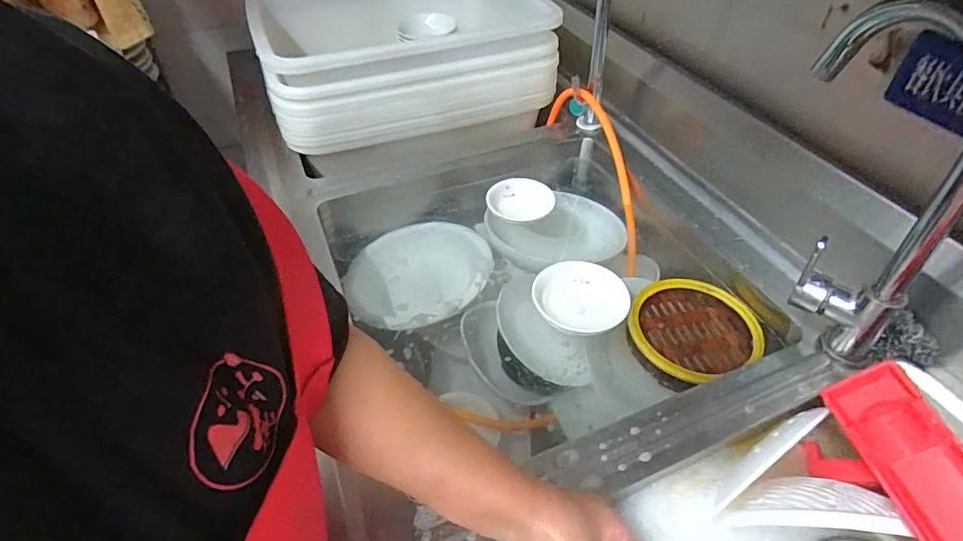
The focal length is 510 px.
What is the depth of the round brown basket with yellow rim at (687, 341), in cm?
67.1
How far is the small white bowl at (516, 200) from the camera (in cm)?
86.4
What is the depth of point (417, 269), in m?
0.754
